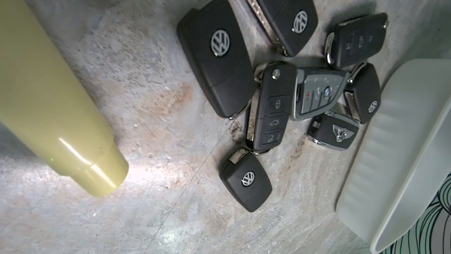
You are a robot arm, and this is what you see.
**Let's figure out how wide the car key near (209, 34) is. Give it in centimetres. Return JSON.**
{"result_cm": 3.4}

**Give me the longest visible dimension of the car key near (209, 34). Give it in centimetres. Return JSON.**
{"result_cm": 6.3}

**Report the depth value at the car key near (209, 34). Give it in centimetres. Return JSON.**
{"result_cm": 11.7}

